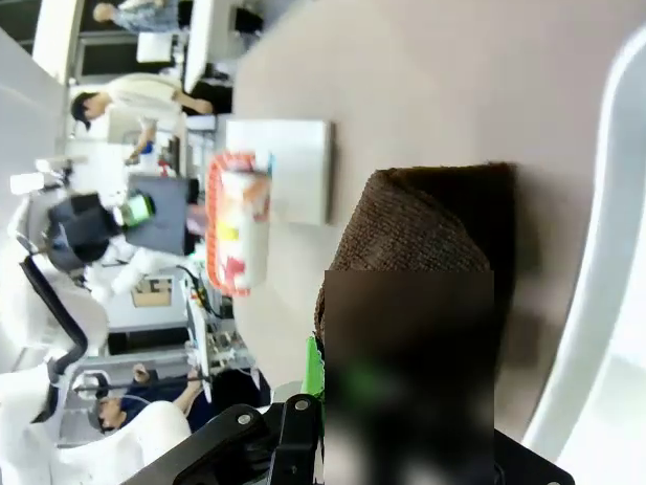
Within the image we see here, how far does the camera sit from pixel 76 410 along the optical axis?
342.7cm

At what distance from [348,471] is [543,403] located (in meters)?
0.114

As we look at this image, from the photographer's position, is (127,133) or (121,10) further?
(127,133)

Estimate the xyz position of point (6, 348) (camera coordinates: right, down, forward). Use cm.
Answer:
(-268.9, 89.3, 236.1)

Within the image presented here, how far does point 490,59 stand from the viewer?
0.195 m

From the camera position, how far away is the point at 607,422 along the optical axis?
0.128 meters

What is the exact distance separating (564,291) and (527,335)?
0.035 m

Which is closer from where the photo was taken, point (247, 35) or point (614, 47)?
point (614, 47)

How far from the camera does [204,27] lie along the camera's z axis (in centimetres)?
134.5

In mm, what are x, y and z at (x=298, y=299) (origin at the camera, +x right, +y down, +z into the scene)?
(-31, 73, 490)

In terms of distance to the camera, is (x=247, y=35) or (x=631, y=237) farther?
(x=247, y=35)

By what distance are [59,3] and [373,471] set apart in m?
6.156

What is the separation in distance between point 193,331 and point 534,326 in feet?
8.589

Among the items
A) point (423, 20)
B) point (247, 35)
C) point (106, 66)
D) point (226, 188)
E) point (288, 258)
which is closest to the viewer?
point (423, 20)

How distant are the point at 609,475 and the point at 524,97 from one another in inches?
7.90

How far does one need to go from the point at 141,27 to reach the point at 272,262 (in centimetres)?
334.1

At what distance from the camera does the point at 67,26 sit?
385.2 centimetres

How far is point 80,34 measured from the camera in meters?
4.280

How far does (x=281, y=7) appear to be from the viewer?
110.59 inches

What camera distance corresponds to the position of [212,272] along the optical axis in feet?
1.171

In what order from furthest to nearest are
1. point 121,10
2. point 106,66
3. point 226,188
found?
1. point 106,66
2. point 121,10
3. point 226,188

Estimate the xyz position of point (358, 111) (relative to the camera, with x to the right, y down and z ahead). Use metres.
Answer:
(0.032, -0.119, 0.333)

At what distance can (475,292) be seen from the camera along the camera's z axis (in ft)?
0.349
